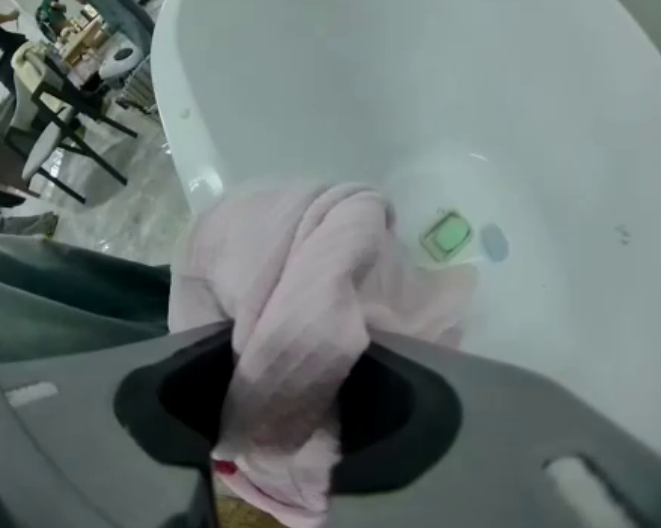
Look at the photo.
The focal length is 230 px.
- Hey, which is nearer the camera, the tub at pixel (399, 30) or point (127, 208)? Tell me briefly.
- Pretty sure it's the tub at pixel (399, 30).
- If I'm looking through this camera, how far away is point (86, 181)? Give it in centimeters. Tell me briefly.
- Roughly 96.4 cm.
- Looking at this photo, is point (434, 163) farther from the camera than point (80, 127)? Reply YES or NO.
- NO
